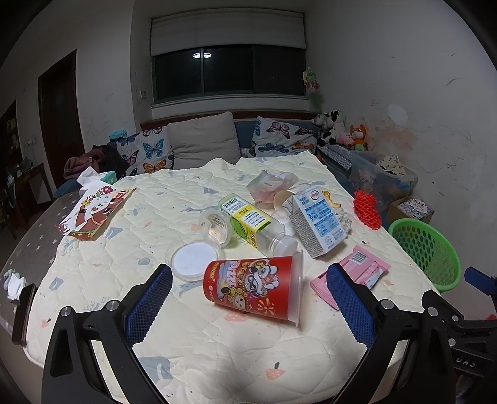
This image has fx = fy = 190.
| the printed box depth | 414 mm |
| 3D dist the pink wrapper located at column 357, row 277 to the plastic bag located at column 272, row 183 | 228 mm |
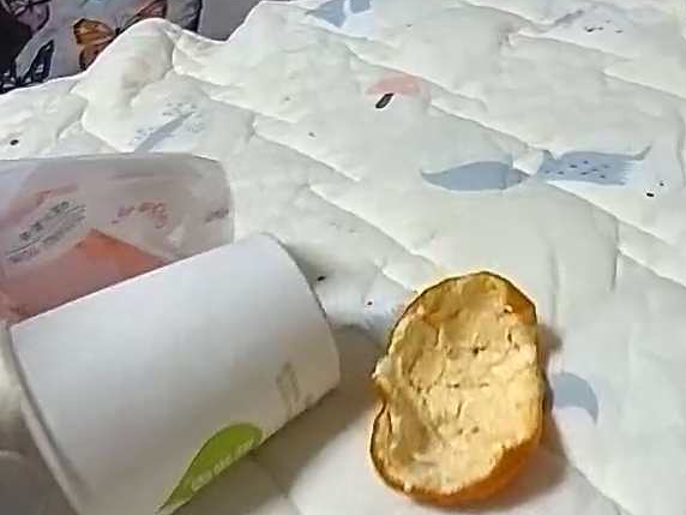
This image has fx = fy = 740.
| the white quilt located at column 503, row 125 depth | 328 mm |
| 3D dist the orange peel located at column 461, row 407 to the white paper cup located at column 173, row 389 | 77 mm |
